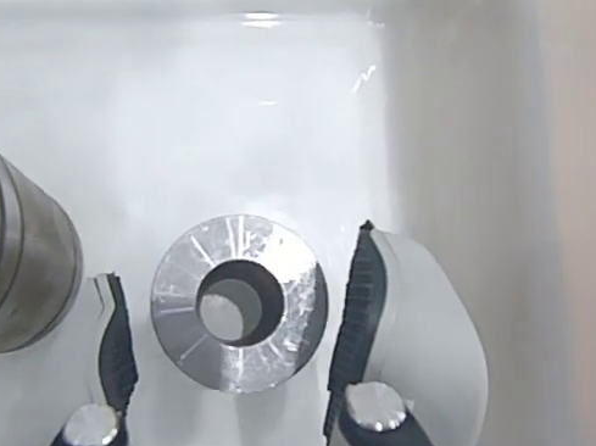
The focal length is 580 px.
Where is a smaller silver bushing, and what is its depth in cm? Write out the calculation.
Position in the image: (237, 304)
Endpoints: (150, 304), (327, 304)
Size in pixels = 327 - 150 = 177 px
Actual size: about 3.6 cm
Distance = focal length * actual size / size in pixels = 580 * 3.6 / 177 = 11.8 cm
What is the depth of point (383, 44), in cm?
18.3
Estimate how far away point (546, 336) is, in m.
0.117
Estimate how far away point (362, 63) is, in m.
0.183
